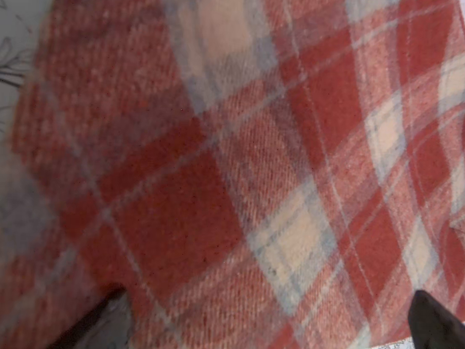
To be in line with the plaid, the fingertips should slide 8 millimetres left.
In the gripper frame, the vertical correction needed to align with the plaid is 37 millimetres up.
